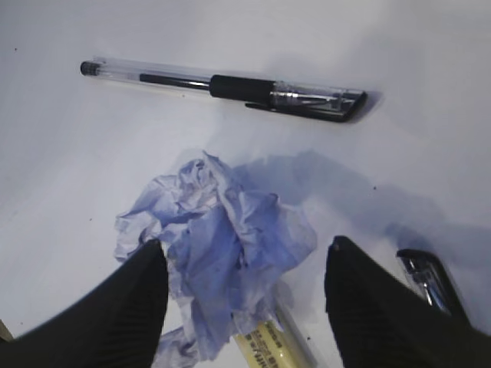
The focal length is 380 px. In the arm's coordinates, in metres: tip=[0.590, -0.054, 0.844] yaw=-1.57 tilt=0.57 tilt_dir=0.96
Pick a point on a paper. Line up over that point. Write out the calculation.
Paper: at (222, 237)
Spot straight below the gripper: (253, 242)
Offset right in the picture ≈ -0.011 m
Offset up in the picture ≈ 0.000 m
Picture right, in the arm's axes = (cos(yaw), sin(yaw)) = (cos(-1.57), sin(-1.57)) = (0.001, -1.000)
Picture up, in the arm's axes = (-sin(yaw), cos(yaw)) = (1.000, 0.001)
Move = offset right · picture right + offset up · picture up = -0.011 · (0.001, -1.000) + 0.000 · (1.000, 0.001) = (0.000, 0.011) m
Goal = tip + move = (0.590, -0.054) + (0.000, 0.011) = (0.590, -0.043) m
Length of the move = √(0.000² + 0.011²) = 0.011 m
Lined up before moving (within 0.02 m)? 0.011 < 0.02, so yes
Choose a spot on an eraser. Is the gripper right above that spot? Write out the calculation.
Eraser: at (268, 345)
Spot straight below the gripper: (253, 242)
Offset right in the picture ≈ -0.005 m, ignoring height (the point only appears right of the landing spot because of the viewpoint)
Offset up in the picture ≈ -0.053 m
Picture right, in the arm's axes = (cos(yaw), sin(yaw)) = (cos(-1.57), sin(-1.57)) = (0.001, -1.000)
Picture up, in the arm's axes = (-sin(yaw), cos(yaw)) = (1.000, 0.001)
Move = offset right · picture right + offset up · picture up = -0.005 · (0.001, -1.000) + (-0.053) · (1.000, 0.001) = (-0.053, 0.005) m
Goal = tip + move = (0.590, -0.054) + (-0.053, 0.005) = (0.537, -0.049) m
Length of the move = √((-0.053)² + 0.005²) = 0.053 m
Lined up (within 0.02 m)? 0.053 ≥ 0.02, so no
